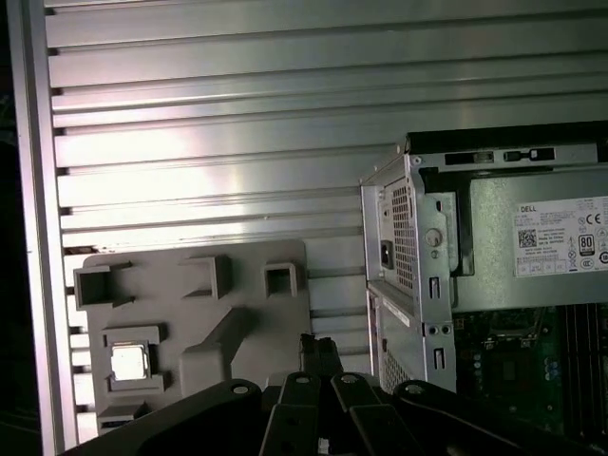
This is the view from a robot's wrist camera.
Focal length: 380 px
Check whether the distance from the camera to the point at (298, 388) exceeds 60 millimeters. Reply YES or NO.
YES
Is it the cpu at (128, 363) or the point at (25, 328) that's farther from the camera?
the point at (25, 328)
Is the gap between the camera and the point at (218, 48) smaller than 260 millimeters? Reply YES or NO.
NO
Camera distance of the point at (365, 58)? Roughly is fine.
37 centimeters
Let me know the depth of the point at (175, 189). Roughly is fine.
37 centimeters
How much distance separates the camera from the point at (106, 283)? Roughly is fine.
37 centimeters
